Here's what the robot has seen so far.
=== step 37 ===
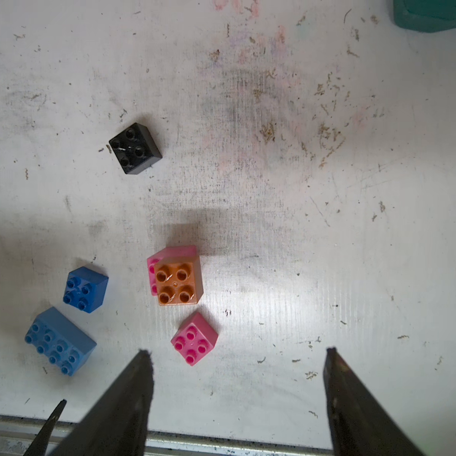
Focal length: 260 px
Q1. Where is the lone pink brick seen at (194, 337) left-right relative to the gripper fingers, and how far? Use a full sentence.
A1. The off-center distance of the lone pink brick seen at (194, 337) from the gripper centerline is 44 mm left.

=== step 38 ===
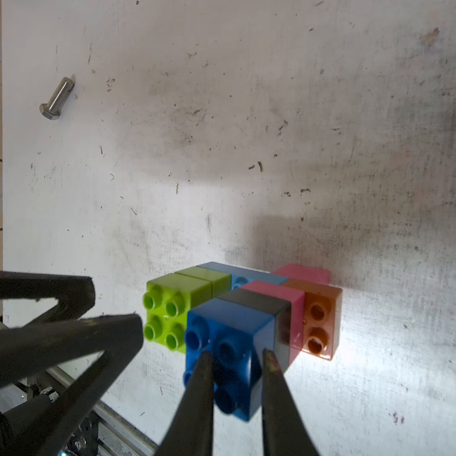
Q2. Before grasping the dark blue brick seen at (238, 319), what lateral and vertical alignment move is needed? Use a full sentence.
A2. For the TCP to aim directly at the dark blue brick seen at (238, 319), the required in-plane correction is 1 mm left and 11 mm up.

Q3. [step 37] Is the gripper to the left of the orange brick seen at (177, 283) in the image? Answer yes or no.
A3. no

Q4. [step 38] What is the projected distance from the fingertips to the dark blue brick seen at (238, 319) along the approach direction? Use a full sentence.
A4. The along-axis distance from the fingertips to the dark blue brick seen at (238, 319) works out to 12 mm.

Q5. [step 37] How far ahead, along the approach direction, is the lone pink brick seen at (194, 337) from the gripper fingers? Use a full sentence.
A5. The fingertips would draw even with the lone pink brick seen at (194, 337) after a forward move of 108 mm.

